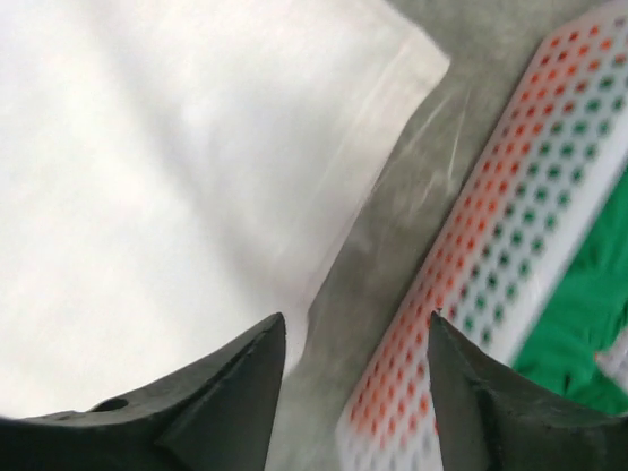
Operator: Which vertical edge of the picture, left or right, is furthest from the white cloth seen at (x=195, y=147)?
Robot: Right.
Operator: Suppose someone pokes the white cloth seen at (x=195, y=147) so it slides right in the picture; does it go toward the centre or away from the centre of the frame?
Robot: Toward the centre.
